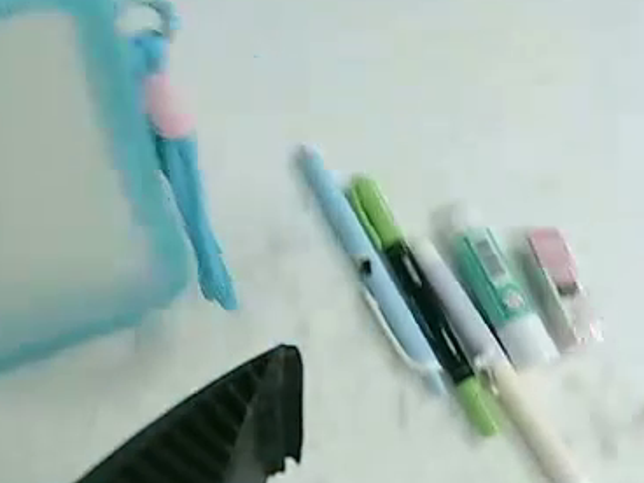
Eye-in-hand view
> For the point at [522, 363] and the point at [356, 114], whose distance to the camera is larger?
The point at [356, 114]
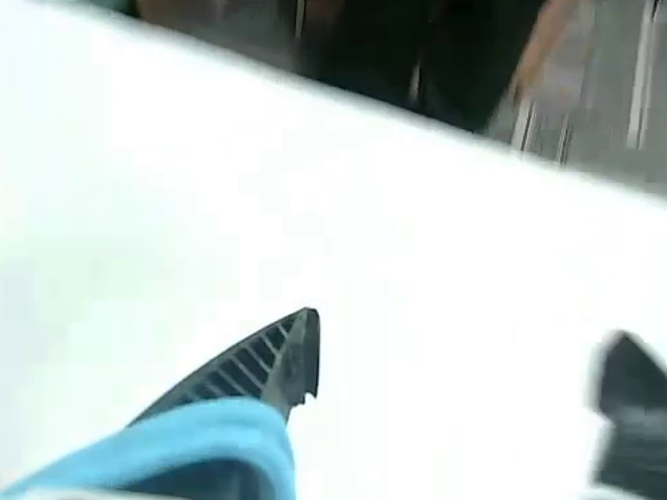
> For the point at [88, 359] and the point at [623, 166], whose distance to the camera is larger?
The point at [623, 166]
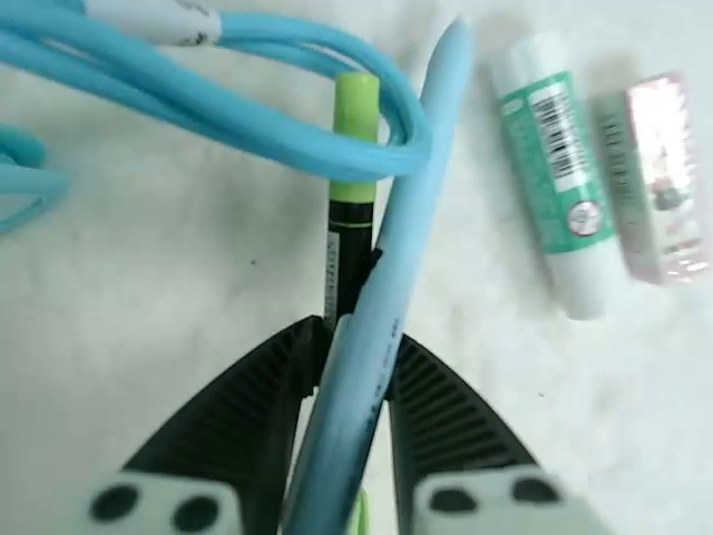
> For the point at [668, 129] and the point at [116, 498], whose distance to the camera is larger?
The point at [668, 129]
